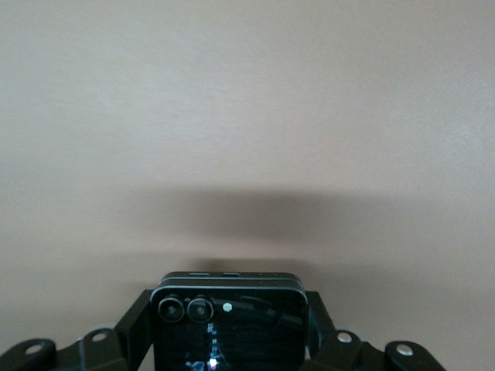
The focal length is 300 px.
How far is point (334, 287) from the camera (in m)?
0.197
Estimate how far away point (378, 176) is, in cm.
18.9
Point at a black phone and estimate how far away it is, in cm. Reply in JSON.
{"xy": [219, 321], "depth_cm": 13.2}
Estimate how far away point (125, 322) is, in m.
0.122
